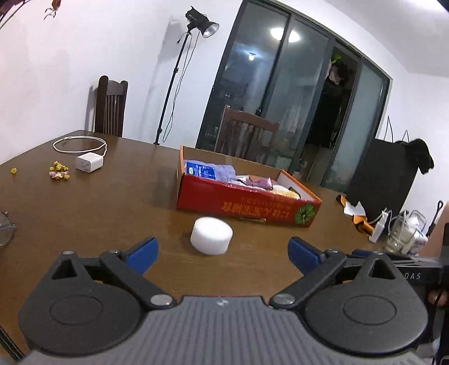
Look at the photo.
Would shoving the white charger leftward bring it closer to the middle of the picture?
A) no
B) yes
A
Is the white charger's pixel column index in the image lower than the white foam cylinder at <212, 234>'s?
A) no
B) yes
B
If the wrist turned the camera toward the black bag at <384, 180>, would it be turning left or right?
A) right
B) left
A
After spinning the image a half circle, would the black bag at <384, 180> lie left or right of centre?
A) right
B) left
B
